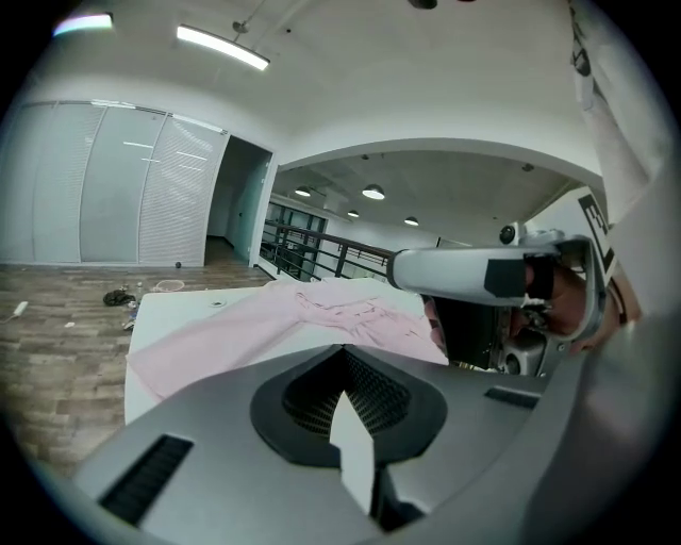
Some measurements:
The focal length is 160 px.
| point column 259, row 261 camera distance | 3.16 meters |
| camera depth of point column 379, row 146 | 1.52 meters |
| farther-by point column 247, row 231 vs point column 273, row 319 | 2.64 meters |
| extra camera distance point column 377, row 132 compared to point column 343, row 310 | 0.94 meters |
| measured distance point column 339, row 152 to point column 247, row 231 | 2.36 meters |
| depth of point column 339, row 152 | 1.89 meters |
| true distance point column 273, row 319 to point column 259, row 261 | 3.18 meters |
